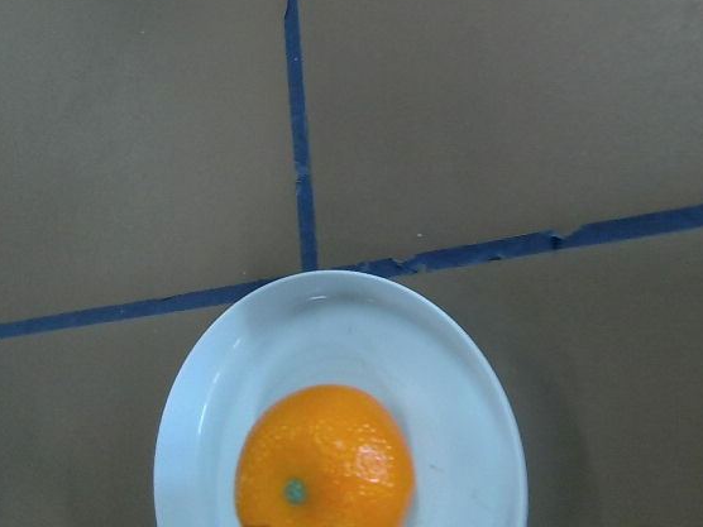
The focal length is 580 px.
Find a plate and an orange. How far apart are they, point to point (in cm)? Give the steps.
Plate: at (410, 338), depth ≈ 27.8 cm
Orange: at (325, 456), depth ≈ 24.2 cm
Offset across the image ≈ 5.5 cm
Depth offset = 27.8 − 24.2 = 3.6 cm
Straight-line distance = √(offset across the image² + depth offset²) = √(5.5² + 3.6²) = 6.6 cm
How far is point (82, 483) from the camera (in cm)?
33.6
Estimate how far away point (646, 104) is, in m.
0.268
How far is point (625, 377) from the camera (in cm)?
24.9
